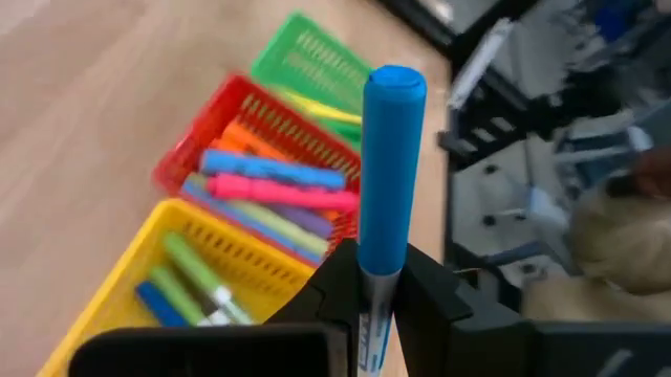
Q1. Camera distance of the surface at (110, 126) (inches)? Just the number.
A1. 9.9

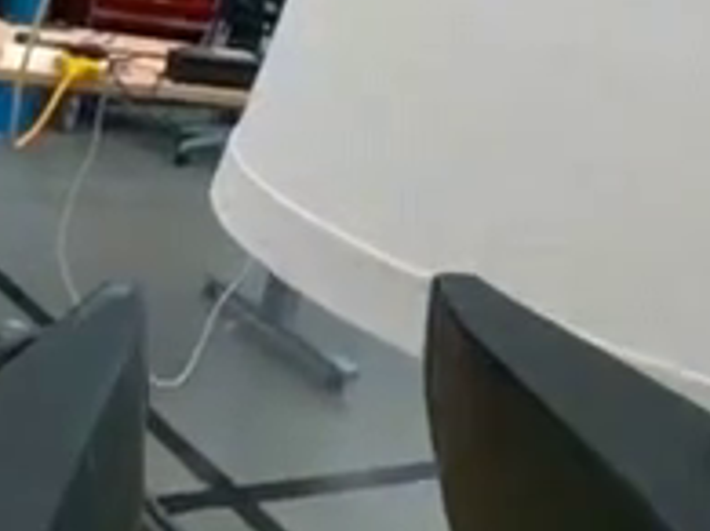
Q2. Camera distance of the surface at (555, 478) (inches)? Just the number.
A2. 3.2

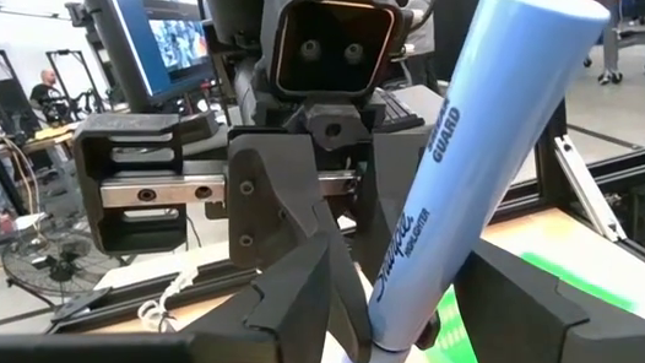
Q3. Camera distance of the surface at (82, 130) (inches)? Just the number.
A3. 5.3

